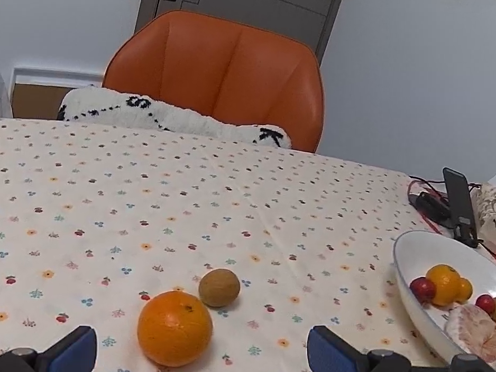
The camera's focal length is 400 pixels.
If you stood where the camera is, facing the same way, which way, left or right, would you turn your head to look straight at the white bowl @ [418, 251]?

right

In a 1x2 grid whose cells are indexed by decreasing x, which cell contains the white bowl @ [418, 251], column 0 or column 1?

column 0

